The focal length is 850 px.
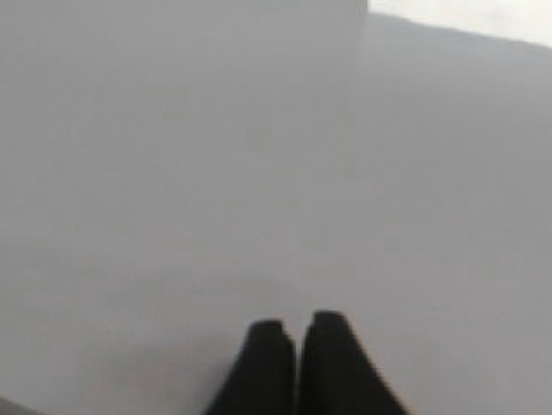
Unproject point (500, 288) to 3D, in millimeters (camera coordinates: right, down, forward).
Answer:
(37, 13, 142)

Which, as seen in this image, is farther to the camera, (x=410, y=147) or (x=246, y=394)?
(x=410, y=147)

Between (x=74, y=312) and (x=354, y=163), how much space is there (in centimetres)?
5.6

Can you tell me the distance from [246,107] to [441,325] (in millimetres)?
53

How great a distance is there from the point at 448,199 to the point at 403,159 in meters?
0.011

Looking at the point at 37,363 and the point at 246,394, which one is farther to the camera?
the point at 37,363

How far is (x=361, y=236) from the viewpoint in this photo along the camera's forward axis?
14.9 centimetres

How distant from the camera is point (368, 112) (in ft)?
0.506

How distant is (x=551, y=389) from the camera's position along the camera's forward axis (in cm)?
13.9

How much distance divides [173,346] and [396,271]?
40mm

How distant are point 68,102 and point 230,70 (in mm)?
31

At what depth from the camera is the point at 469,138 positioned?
0.495 feet

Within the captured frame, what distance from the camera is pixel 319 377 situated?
9.7 centimetres

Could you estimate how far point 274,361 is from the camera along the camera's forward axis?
101 mm

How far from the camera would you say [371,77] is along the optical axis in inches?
6.14

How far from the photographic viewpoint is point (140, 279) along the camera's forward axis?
151mm

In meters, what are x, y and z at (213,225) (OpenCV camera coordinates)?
(-0.011, 0.003, 0.151)

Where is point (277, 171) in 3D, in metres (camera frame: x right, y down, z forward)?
(0.000, -0.006, 0.151)

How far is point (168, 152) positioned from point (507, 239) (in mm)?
62

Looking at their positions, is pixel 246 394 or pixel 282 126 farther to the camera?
pixel 282 126

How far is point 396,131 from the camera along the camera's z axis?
153mm
